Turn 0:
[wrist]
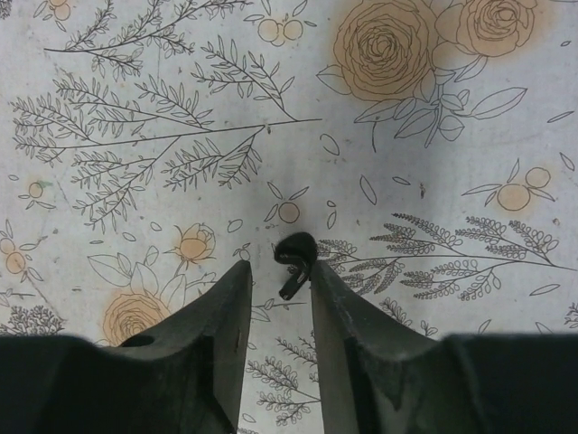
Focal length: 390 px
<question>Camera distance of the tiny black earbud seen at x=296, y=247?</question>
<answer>Estimated at 17.1 centimetres.</answer>
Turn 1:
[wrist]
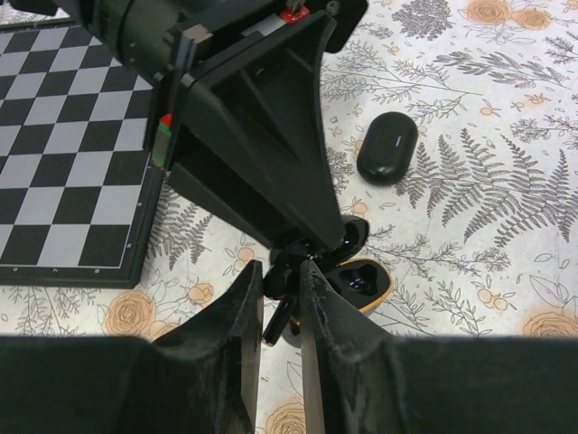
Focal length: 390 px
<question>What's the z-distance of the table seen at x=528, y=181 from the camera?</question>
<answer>Close to 29.5 centimetres.</answer>
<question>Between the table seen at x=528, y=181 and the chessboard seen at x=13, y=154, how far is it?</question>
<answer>roughly 44.0 centimetres</answer>
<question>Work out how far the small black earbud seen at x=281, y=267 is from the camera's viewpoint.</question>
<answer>15.4 centimetres.</answer>
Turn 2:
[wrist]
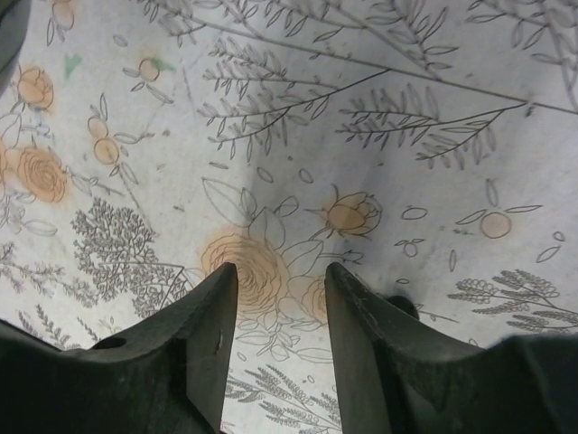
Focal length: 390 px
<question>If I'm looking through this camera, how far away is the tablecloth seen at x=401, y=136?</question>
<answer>Depth: 12.6 centimetres.</answer>
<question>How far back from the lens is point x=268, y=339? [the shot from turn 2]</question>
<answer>Roughly 17.8 centimetres.</answer>
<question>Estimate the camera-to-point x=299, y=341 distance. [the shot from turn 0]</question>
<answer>It's about 17.7 centimetres away.</answer>
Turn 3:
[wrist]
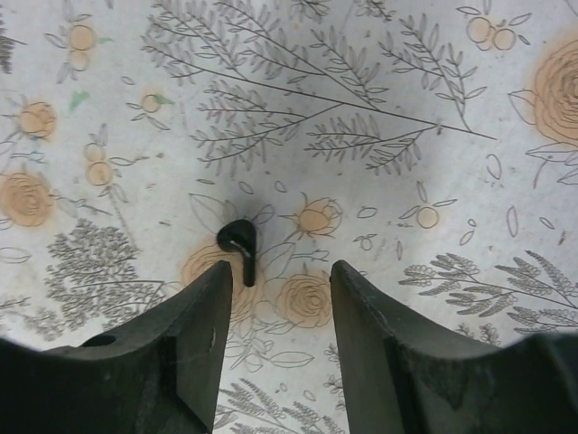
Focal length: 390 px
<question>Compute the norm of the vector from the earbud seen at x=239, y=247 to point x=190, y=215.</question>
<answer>Roughly 2.8 centimetres in a straight line.</answer>
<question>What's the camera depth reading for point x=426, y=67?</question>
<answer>About 16.0 centimetres.</answer>
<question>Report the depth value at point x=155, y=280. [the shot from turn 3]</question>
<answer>I'd say 18.9 centimetres.</answer>
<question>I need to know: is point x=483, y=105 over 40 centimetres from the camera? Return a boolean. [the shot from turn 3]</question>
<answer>False</answer>
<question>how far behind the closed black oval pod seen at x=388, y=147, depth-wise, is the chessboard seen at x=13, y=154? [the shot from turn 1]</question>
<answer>Something like 5.6 centimetres.</answer>
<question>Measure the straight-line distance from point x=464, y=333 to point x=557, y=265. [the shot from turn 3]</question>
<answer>Best guess: 4.9 centimetres.</answer>
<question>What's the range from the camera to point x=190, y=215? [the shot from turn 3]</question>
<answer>I'd estimate 18.1 centimetres.</answer>
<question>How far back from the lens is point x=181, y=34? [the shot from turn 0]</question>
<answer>I'd estimate 17.2 centimetres.</answer>
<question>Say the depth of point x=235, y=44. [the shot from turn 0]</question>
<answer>It's about 16.8 centimetres away.</answer>
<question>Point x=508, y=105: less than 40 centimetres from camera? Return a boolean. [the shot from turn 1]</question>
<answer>True</answer>
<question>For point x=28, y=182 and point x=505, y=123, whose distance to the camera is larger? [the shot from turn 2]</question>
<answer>Point x=28, y=182 is the farther one.</answer>
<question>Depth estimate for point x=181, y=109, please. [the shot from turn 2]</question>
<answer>14.5 centimetres or so.</answer>
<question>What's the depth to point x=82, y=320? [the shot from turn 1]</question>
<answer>Around 29.3 centimetres.</answer>
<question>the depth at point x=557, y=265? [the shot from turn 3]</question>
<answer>That's 16.6 centimetres.</answer>
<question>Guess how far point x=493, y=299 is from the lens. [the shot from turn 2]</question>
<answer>It's about 13.8 centimetres away.</answer>
